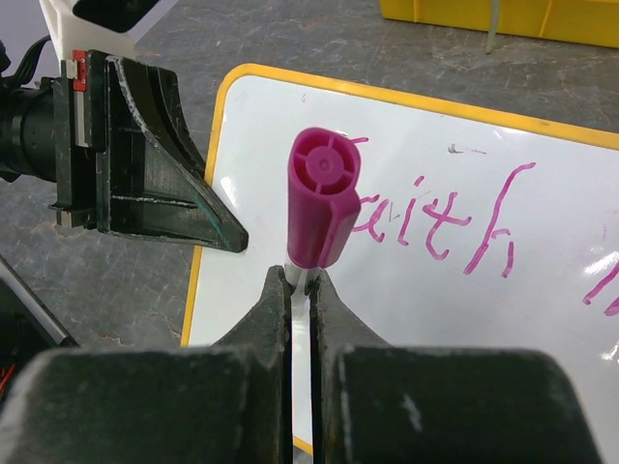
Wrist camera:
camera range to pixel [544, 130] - 15.2 centimetres
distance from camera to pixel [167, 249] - 37.3 centimetres
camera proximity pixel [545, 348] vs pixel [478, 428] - pixel [478, 428]
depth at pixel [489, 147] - 16.2 centimetres
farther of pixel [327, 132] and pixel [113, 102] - pixel [113, 102]
